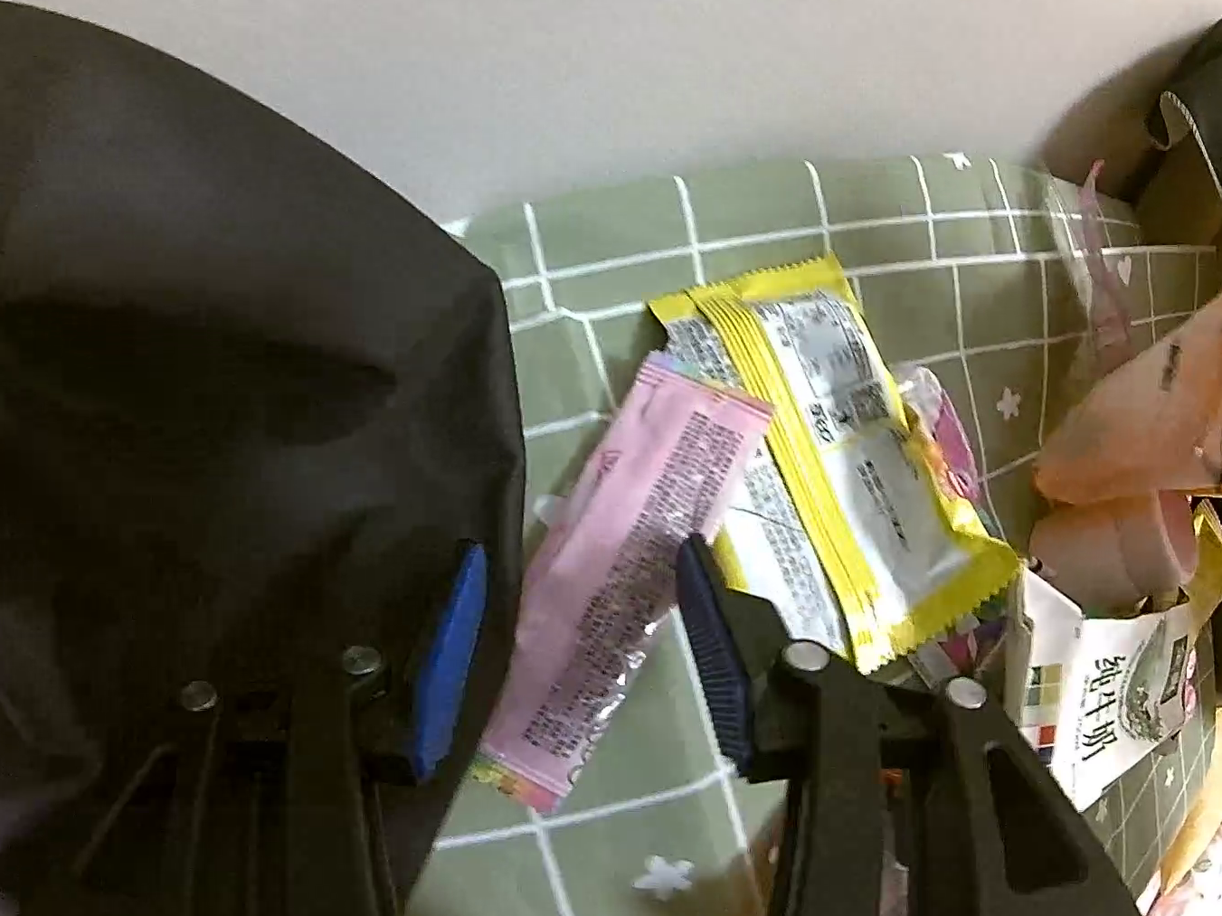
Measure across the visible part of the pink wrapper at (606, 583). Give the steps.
Actual size ≈ 3.6 cm
Edges: (539, 547), (664, 614)
Apparent size = sqrt((664 - 539)^2 + (614 - 547)^2) = 142 px
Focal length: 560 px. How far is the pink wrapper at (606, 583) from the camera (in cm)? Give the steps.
Distance from the camera = focal length * actual size / apparent size = 560 * 3.6 / 142 = 14.2 cm
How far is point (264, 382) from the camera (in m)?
0.120
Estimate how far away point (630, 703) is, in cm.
12.4
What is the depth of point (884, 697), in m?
0.067
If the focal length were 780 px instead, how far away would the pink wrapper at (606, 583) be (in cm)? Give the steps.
Distance from the camera = focal length * actual size / apparent size = 780 * 3.6 / 142 = 19.8 cm
